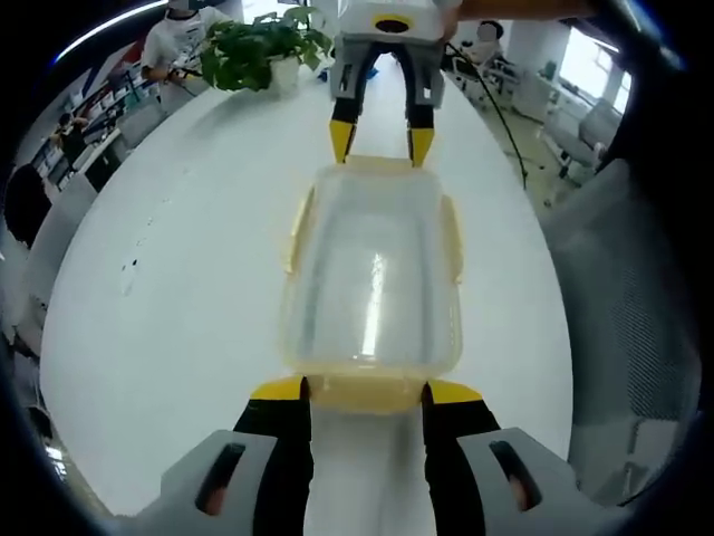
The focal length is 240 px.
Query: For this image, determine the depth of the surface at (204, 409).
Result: 15.2 centimeters
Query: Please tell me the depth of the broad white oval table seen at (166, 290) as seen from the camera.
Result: 21.0 centimeters
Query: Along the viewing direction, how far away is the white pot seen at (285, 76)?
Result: 43.3 centimeters
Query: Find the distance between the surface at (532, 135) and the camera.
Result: 199.4 centimeters
